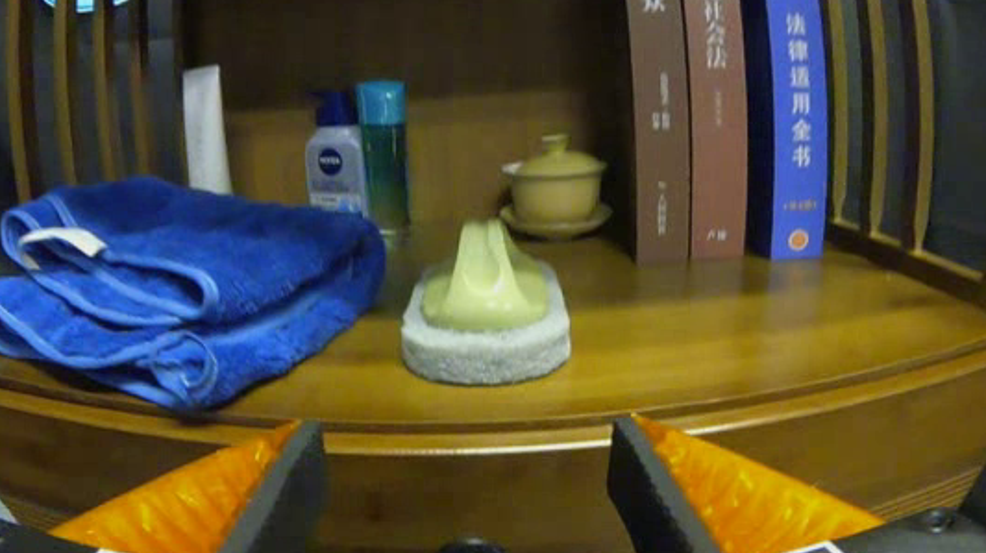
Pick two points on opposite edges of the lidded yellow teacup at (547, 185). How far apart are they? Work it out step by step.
Real size ≈ 6.9 cm
Endpoints: (505, 185), (600, 185)
Apparent size = 600 − 505 = 95 px
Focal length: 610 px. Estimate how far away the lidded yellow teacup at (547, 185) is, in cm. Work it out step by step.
Depth = focal length × real size ÷ apparent size = 610 × 6.9 ÷ 95 = 44.3 cm
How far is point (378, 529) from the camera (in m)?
0.188
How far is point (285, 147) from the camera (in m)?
0.535
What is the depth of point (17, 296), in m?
0.226
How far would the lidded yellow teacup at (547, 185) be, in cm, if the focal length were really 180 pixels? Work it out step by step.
Depth = focal length × real size ÷ apparent size = 180 × 6.9 ÷ 95 = 13.1 cm
